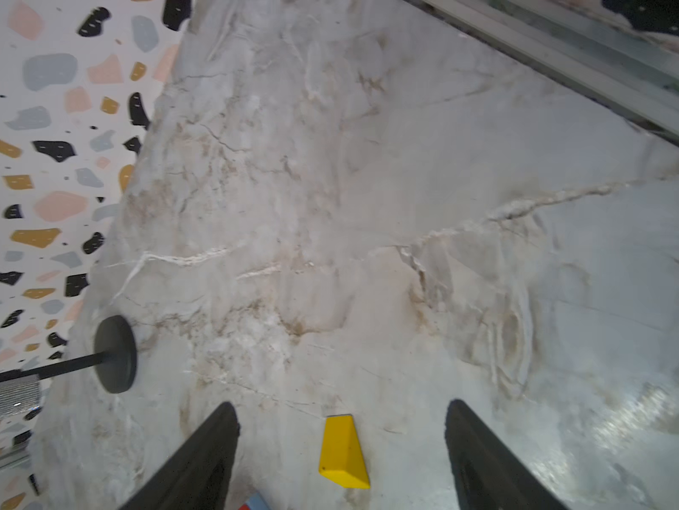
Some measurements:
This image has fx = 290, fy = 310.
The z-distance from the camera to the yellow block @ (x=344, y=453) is 23.8 centimeters.
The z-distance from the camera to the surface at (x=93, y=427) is 52.4 centimeters.
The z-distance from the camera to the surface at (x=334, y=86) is 26.6 centimeters.
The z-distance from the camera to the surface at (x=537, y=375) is 18.8 centimeters.
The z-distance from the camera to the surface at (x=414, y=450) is 23.0 centimeters.
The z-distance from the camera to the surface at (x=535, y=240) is 18.8 centimeters.
